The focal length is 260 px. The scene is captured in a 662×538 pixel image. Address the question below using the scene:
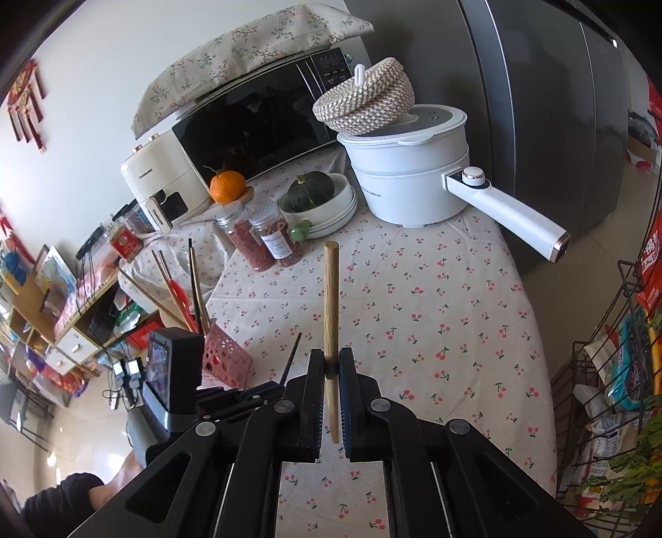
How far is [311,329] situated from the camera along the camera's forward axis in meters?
0.376

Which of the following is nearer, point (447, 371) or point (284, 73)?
point (447, 371)

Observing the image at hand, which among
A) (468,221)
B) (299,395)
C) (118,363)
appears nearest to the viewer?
(299,395)

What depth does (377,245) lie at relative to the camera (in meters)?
0.443

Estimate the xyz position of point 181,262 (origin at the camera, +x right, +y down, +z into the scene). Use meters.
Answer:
(-0.462, -0.086, 0.675)

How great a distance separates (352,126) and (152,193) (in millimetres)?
597

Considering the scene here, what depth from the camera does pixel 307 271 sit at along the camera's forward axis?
46.2 cm

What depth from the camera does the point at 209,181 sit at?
1.806 ft

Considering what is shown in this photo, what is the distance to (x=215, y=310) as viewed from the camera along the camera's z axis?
483 millimetres

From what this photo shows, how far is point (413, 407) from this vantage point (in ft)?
0.830

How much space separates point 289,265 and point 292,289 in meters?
0.064

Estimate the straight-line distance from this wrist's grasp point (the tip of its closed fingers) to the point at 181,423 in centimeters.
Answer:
13.0

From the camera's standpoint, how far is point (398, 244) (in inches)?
16.76

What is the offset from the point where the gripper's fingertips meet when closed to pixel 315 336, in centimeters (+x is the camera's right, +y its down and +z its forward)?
(-2.7, 2.9, 23.7)

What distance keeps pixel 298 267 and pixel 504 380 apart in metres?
0.389

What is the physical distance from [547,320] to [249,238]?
758mm

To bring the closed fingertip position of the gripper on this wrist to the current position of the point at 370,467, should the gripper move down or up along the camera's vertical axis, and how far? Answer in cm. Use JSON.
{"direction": "down", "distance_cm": 15.1}

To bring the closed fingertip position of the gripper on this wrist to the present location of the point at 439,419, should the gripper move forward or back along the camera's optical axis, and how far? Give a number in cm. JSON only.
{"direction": "forward", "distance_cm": 10.2}

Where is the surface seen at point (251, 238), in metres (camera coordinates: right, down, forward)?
(-0.153, -0.099, 0.453)

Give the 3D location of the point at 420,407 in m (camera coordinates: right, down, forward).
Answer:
(0.097, 0.128, 0.249)

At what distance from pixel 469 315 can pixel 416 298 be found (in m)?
0.080

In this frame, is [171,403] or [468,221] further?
[468,221]

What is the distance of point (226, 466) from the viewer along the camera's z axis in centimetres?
6.2

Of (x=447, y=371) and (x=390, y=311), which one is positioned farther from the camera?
(x=390, y=311)

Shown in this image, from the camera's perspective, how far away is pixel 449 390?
0.249 meters

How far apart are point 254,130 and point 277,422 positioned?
24.62 inches

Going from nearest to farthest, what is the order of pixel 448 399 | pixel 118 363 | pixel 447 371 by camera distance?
pixel 448 399, pixel 447 371, pixel 118 363
